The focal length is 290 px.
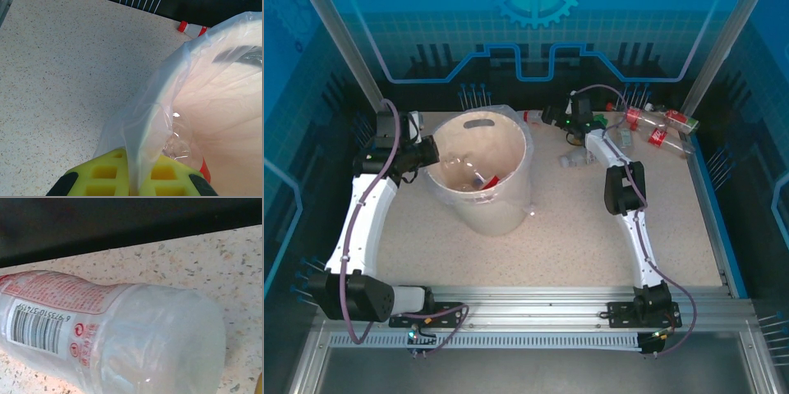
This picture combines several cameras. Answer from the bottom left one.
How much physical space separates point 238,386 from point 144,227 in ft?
0.340

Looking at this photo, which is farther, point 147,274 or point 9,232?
point 9,232

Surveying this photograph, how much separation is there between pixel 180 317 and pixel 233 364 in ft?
0.196

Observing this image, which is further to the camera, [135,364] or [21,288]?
[21,288]

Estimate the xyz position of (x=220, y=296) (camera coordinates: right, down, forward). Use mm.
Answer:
(46, 0, 154)

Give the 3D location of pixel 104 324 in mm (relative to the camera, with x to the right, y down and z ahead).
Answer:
(-10, 10, 104)

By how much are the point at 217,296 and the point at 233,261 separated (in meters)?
0.021

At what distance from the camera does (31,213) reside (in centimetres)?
17.9

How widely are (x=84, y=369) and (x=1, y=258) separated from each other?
0.178 metres

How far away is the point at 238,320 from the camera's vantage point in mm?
146

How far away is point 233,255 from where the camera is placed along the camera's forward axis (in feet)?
0.521

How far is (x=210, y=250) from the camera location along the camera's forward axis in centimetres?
16.6

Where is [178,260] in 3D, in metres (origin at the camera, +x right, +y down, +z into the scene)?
(0.028, -0.021, 0.173)

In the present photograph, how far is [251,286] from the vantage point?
0.489 ft

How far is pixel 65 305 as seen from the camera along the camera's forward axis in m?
0.120

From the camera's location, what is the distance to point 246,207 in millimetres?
156

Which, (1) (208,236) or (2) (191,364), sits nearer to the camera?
(2) (191,364)

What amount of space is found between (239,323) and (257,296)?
0.016 m

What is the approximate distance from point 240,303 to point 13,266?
7.27 inches

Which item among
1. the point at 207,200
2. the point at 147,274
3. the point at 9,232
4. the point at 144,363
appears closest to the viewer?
the point at 144,363

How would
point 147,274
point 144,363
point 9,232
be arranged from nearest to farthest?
point 144,363 < point 147,274 < point 9,232

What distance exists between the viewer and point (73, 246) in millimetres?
210

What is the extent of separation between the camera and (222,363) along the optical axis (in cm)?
12.2
